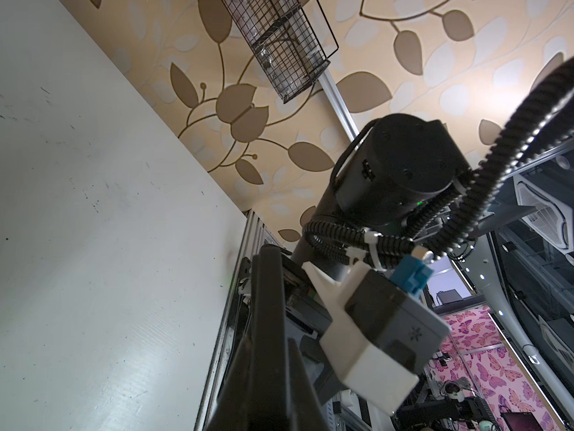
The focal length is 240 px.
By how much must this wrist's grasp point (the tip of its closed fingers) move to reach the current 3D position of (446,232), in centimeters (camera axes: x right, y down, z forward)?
(8.8, -4.3, 3.4)

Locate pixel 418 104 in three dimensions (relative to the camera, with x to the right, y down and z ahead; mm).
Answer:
(343, -274, 664)

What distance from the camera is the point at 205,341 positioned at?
1.514ft

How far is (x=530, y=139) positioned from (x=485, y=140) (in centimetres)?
76.8

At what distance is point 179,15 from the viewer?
1.857ft

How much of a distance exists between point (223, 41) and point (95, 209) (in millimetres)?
484

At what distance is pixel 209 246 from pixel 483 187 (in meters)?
0.554

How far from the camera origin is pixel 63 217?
333mm

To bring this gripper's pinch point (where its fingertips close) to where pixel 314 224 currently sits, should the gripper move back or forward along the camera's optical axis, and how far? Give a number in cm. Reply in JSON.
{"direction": "forward", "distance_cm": 9.1}

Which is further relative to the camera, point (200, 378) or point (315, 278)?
point (200, 378)

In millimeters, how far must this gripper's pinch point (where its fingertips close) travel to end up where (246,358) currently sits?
20

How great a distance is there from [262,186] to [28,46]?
1.954 ft

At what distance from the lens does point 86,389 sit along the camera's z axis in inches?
10.98

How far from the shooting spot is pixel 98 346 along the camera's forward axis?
0.307m

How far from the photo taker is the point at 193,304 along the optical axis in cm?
46.9

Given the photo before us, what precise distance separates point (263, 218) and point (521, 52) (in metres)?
0.783

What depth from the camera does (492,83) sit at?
2.086 feet

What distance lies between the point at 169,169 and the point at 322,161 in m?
0.442

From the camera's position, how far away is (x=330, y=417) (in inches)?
24.82

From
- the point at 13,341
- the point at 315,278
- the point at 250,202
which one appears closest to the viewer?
the point at 315,278

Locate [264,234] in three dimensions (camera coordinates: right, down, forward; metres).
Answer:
(-0.086, 0.063, 0.857)

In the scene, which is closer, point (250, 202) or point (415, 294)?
point (415, 294)

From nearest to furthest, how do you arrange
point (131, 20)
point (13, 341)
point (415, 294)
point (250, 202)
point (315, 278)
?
1. point (415, 294)
2. point (315, 278)
3. point (13, 341)
4. point (131, 20)
5. point (250, 202)

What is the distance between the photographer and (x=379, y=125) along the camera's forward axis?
166mm

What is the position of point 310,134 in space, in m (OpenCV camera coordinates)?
(0.066, -0.223, 0.712)

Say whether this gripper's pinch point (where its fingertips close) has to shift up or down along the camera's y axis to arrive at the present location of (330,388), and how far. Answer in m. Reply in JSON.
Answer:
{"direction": "down", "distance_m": 0.065}

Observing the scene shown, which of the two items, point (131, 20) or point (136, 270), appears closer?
point (136, 270)
